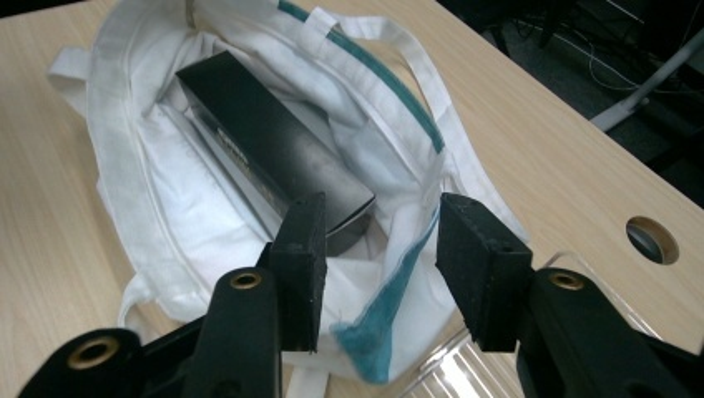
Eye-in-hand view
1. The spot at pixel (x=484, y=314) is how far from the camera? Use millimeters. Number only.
76
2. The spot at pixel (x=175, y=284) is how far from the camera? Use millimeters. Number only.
210
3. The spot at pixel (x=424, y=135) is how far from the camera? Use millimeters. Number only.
239
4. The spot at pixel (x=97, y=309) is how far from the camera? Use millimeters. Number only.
236
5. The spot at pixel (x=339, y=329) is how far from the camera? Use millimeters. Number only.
149
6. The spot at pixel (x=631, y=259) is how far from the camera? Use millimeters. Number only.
320
